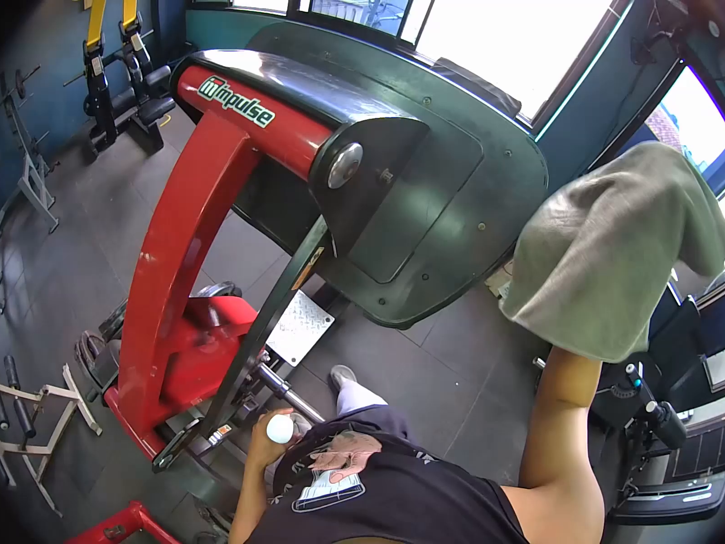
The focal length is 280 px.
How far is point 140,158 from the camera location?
1.739 meters

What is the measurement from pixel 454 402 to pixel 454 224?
1.410 metres

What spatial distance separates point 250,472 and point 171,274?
37.2 centimetres

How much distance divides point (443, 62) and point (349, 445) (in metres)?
1.623

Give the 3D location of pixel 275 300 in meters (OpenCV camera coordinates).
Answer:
(-0.146, 0.047, 0.452)

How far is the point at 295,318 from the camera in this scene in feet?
4.148

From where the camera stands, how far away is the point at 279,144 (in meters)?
0.263

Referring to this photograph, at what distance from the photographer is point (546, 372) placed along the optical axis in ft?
1.025

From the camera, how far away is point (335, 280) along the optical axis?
60.9 centimetres

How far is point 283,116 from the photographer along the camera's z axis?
252mm

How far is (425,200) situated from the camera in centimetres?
50.1

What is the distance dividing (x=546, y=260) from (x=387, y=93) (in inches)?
15.92

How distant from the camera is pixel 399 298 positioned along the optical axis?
0.570 meters

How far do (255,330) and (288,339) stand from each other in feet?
2.660

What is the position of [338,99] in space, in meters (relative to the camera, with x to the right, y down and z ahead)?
(-0.028, -0.192, 0.269)

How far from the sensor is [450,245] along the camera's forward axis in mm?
505

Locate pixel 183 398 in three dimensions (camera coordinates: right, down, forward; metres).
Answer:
(-0.494, 0.345, 0.593)

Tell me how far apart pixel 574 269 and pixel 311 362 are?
1.397 metres
